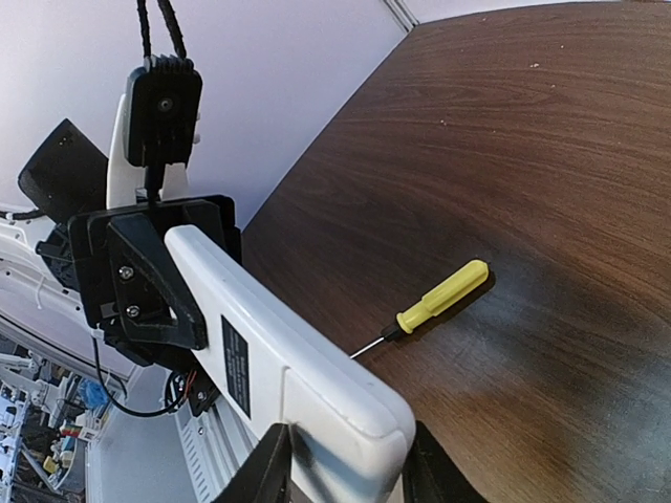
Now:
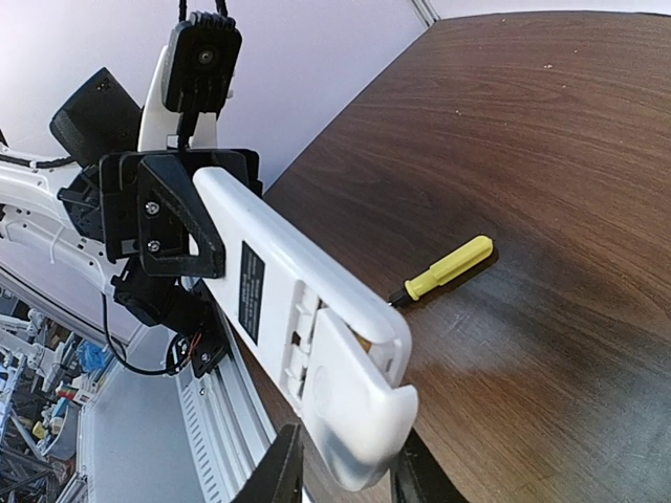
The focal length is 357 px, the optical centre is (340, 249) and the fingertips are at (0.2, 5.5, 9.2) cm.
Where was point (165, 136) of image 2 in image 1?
[133, 190]
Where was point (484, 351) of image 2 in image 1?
[485, 386]
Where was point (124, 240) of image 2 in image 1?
[102, 304]
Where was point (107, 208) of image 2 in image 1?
[80, 273]
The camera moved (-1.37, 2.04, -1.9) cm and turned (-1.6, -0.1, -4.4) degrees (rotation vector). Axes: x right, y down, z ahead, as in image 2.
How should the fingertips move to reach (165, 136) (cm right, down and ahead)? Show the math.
In image 1: (133, 190)
Lens distortion: too large to triangulate
Depth ≈ 18.3 cm
Right of the camera ≈ -10.2 cm
Down from the camera ≈ -6.6 cm
Offset = (right, down, depth) - fingertips = (-10.2, -6.6, 18.3) - (0.2, 5.5, 9.2) = (-10.4, -12.1, 9.1) cm
Between the fingers? no
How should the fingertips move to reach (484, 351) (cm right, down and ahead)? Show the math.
In image 1: (485, 386)
Lens distortion: too large to triangulate
Depth ≈ 23.9 cm
Right of the camera ≈ 10.6 cm
Down from the camera ≈ 7.5 cm
Offset = (right, down, depth) - fingertips = (10.6, 7.5, 23.9) - (0.2, 5.5, 9.2) = (10.4, 2.0, 14.7) cm
Between the fingers? no
